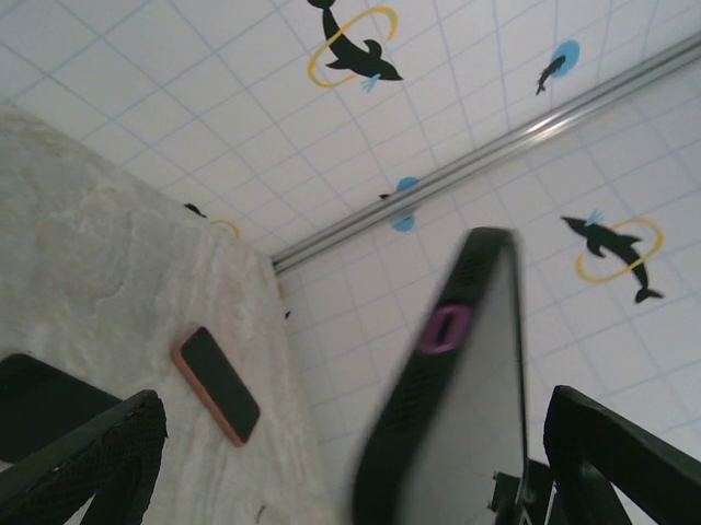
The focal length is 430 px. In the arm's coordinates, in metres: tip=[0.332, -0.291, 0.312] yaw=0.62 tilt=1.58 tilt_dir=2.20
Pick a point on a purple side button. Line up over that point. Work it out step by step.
Purple side button: pixel (446, 328)
Going straight down, the gripper lands at: (355, 412)
Gap right in the image ≈ -0.015 m (measured in the arm's xy plane; from this camera angle, the point appears right of the landing spot)
Gap up in the image ≈ -0.006 m (measured in the arm's xy plane; from this camera angle, the point appears above the landing spot)
Image right, in the arm's axes = (cos(yaw), sin(yaw)) = (cos(0.62), sin(0.62)) = (0.814, 0.581)
Image up, in the arm's axes = (-sin(yaw), cos(yaw)) = (-0.581, 0.814)
Move = gap right · image right + gap up · image up = -0.015 · (0.814, 0.581) + (-0.006) · (-0.581, 0.814) = (-0.009, -0.014) m
New position = tip + move = (0.332, -0.291) + (-0.009, -0.014) = (0.323, -0.305) m
Length of the move = √((-0.009)² + (-0.014)²) = 0.017 m
Already lined up (within 0.02 m)? 0.017 < 0.02, so yes
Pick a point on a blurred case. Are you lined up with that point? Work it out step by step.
Blurred case: pixel (460, 405)
Going straight down, the gripper lands at: (355, 412)
Gap right in the image ≈ -0.004 m
Gap up in the image ≈ -0.013 m
Image right, in the arm's axes = (cos(yaw), sin(yaw)) = (cos(0.62), sin(0.62)) = (0.814, 0.581)
Image up, in the arm's axes = (-sin(yaw), cos(yaw)) = (-0.581, 0.814)
Move = gap right · image right + gap up · image up = -0.004 · (0.814, 0.581) + (-0.013) · (-0.581, 0.814) = (0.004, -0.013) m
New position = tip + move = (0.332, -0.291) + (0.004, -0.013) = (0.336, -0.304) m
Length of the move = √(0.004² + (-0.013)²) = 0.014 m
Lined up (within 0.02 m)? 0.014 < 0.02, so yes
